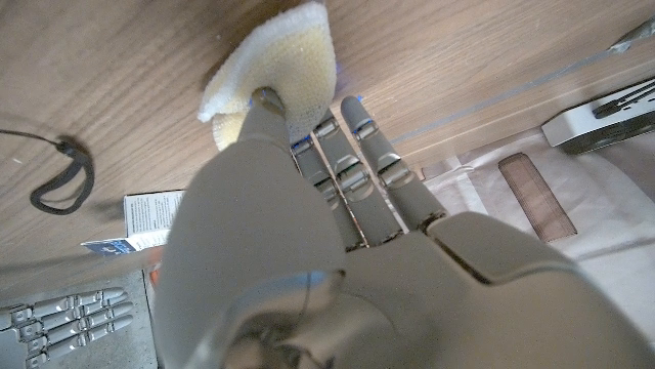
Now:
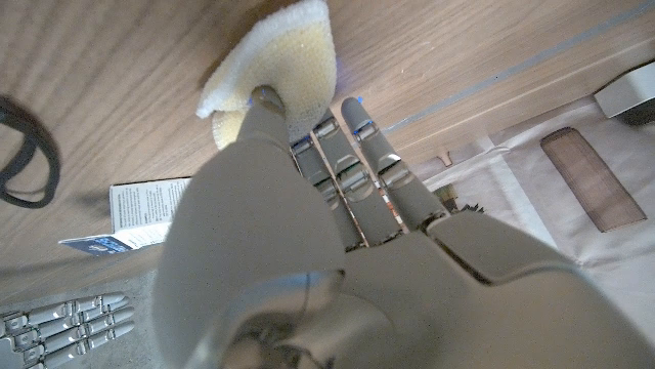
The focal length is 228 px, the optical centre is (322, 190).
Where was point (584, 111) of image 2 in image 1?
[534, 139]
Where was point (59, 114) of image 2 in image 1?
[105, 146]
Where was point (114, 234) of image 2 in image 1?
[127, 238]
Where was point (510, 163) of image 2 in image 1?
[473, 181]
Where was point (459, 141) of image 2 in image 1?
[432, 160]
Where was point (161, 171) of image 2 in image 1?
[170, 184]
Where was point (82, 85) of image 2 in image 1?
[129, 128]
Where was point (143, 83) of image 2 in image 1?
[174, 126]
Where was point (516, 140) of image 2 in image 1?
[479, 161]
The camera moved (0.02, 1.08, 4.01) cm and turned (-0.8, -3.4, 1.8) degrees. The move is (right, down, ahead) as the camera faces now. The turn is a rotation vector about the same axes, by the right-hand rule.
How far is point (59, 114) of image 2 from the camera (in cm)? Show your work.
In image 1: (105, 146)
Lens distortion: small
Corrected for the turn = (105, 146) rotated by (0.8, 3.4, -1.8) degrees = (128, 151)
Disparity in x = 128 - 59 = 69 px
Pixels from centre = 128 - 322 = -194 px
Depth = (focal length · move right - pixels from centre · move ahead) / disparity = (228 · 0.02 - (-194) · 4.01) / 69 = (4.56 - (-777.94)) / 69 = 782.5 / 69 = 11.3 cm
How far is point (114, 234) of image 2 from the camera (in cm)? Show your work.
In image 1: (127, 238)
Lens distortion: small
Corrected for the turn = (127, 238) rotated by (0.8, 3.4, -1.8) degrees = (151, 238)
Disparity in x = 151 - 114 = 37 px
Pixels from centre = 151 - 322 = -171 px
Depth = (focal length · move right - pixels from centre · move ahead) / disparity = (228 · 0.02 - (-171) · 4.01) / 37 = (4.56 - (-685.71)) / 37 = 690.27 / 37 = 18.7 cm
